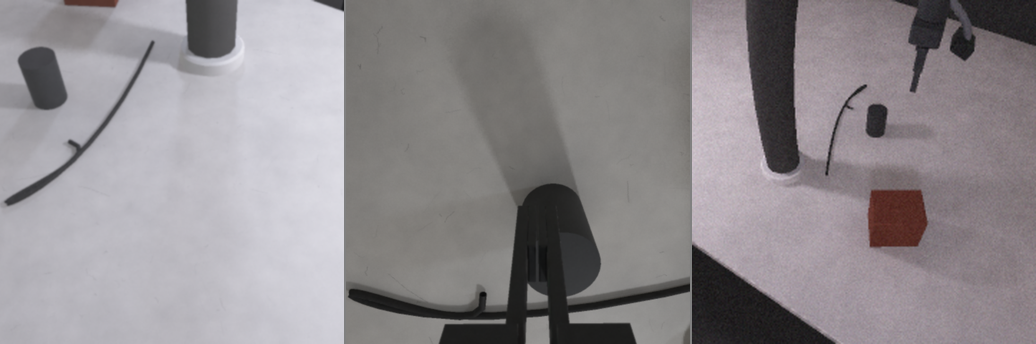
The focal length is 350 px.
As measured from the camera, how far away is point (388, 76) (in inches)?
8.66

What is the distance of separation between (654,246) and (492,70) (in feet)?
0.592

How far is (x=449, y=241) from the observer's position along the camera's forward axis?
0.875ft

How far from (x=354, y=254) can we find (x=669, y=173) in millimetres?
241

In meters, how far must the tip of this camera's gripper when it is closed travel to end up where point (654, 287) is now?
0.213

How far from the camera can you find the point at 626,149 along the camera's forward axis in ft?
0.781

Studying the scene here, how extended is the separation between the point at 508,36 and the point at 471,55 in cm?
2.5

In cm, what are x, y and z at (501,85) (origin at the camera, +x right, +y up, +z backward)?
(-1.0, 5.5, -22.2)

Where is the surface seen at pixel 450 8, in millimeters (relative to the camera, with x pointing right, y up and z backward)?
(-39, 94, -205)

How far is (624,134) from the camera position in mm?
234

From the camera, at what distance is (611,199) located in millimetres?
253

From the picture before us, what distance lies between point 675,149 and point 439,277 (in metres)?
0.203

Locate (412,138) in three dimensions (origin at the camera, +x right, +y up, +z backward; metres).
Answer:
(-0.070, 0.023, -0.235)

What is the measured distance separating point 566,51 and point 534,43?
0.067 ft

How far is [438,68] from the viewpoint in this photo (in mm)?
218

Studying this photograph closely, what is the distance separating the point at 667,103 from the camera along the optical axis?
0.740ft

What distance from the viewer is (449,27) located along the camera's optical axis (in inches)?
8.22

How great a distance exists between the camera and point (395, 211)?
257mm

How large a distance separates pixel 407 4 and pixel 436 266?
184mm
